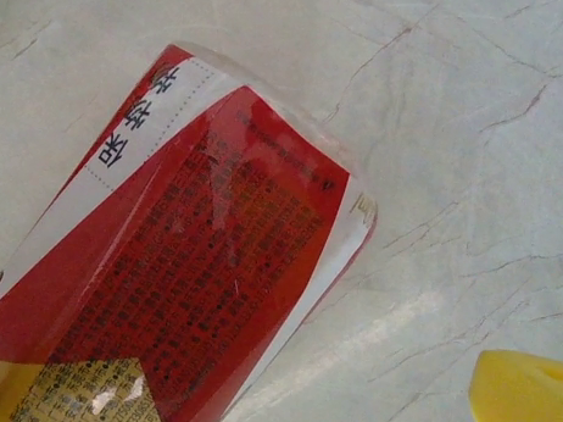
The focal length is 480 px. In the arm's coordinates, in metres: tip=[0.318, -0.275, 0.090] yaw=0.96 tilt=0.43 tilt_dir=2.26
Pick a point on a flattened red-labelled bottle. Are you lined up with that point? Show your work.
Flattened red-labelled bottle: pixel (198, 293)
Spot straight below the gripper: (228, 368)
Gap right in the image ≈ -0.006 m
Gap up in the image ≈ 0.016 m
Image right, in the arm's axes = (cos(yaw), sin(yaw)) = (cos(0.96), sin(0.96)) = (0.574, 0.819)
Image up, in the arm's axes = (-sin(yaw), cos(yaw)) = (-0.819, 0.574)
Move = gap right · image right + gap up · image up = -0.006 · (0.574, 0.819) + 0.016 · (-0.819, 0.574) = (-0.017, 0.004) m
New position = tip + move = (0.318, -0.275) + (-0.017, 0.004) = (0.301, -0.271) m
Distance to move = √((-0.017)² + 0.004²) = 0.017 m
Lined up (within 0.02 m)? 0.017 < 0.02, so yes
